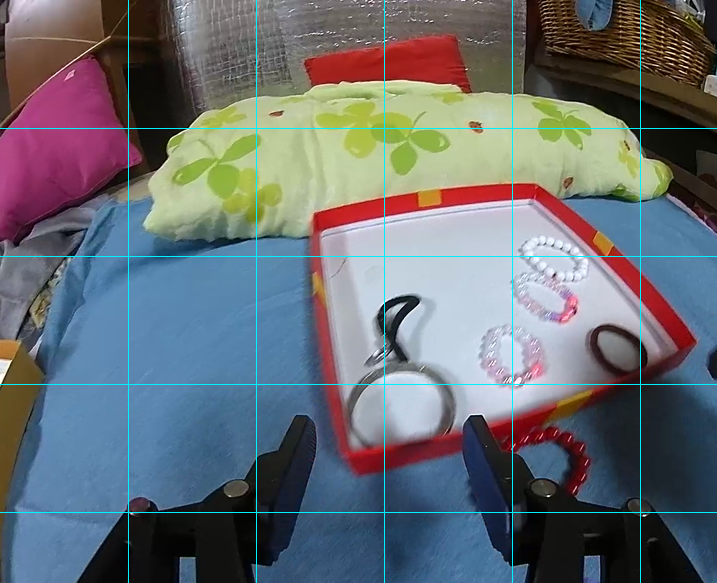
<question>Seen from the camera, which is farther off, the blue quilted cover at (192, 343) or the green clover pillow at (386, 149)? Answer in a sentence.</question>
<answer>Comparing how far the blue quilted cover at (192, 343) and the green clover pillow at (386, 149) are from the camera, the farther is the green clover pillow.</answer>
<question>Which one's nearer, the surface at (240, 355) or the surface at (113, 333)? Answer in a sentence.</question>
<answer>Of the two, the surface at (240, 355) and the surface at (113, 333), the one nearest the camera is the surface at (240, 355).</answer>
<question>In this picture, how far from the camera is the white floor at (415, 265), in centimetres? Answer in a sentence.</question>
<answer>The camera is separated from the white floor at (415, 265) by 29.7cm.</answer>
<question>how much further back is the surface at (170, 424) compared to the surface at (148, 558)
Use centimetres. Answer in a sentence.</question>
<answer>The camera's distance to the surface at (170, 424) is greater than its distance to the surface at (148, 558) by 15.8cm.</answer>
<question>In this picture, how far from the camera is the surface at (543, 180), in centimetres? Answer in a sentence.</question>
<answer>The depth of the surface at (543, 180) is 36.9cm.</answer>
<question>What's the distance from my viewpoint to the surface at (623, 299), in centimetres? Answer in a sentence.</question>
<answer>Along the camera's viewing axis, the surface at (623, 299) is 23.2cm out.</answer>
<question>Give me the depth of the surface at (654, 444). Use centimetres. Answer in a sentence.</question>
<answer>The depth at the surface at (654, 444) is 13.6cm.</answer>
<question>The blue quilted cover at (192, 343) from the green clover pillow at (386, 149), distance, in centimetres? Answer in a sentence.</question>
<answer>From the blue quilted cover at (192, 343) to the green clover pillow at (386, 149) it is 28.6cm.</answer>
